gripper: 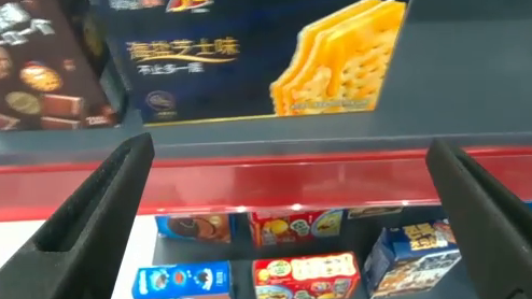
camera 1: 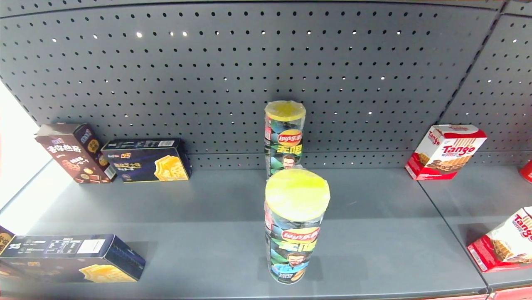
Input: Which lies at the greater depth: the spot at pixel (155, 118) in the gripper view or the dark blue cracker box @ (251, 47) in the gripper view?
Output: The spot at pixel (155, 118) in the gripper view.
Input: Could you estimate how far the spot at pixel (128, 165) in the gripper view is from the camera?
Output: 105 millimetres.
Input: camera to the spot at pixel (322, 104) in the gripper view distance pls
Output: 212 millimetres.
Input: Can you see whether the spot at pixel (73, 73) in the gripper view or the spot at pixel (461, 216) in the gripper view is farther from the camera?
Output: The spot at pixel (73, 73) in the gripper view.
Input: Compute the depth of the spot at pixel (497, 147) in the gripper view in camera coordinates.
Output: 211 millimetres.
